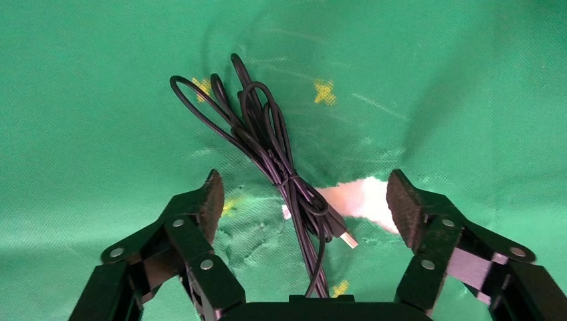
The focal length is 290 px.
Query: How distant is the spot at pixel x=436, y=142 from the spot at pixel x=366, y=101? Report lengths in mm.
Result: Approximately 48 mm.
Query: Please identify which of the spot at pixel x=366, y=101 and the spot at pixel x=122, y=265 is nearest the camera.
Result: The spot at pixel x=122, y=265.
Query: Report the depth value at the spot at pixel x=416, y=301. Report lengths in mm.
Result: Approximately 72 mm.
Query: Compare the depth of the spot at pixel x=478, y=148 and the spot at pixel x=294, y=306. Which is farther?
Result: The spot at pixel x=478, y=148.
